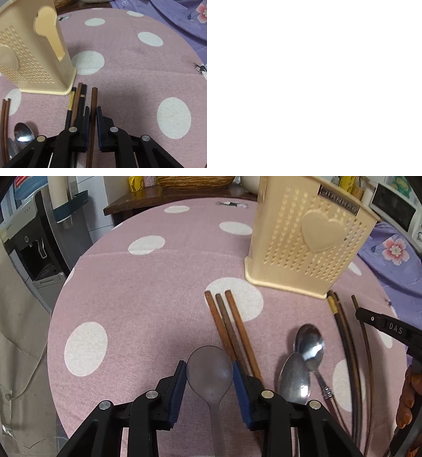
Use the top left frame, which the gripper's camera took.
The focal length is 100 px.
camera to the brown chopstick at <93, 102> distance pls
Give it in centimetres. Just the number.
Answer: 13.6
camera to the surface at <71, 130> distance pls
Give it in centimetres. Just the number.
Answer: 7.1
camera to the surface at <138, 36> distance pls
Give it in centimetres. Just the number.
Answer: 24.4
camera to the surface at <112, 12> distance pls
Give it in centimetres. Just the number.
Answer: 36.3
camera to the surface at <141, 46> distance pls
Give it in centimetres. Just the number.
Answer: 22.2
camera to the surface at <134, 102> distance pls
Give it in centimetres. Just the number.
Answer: 15.1
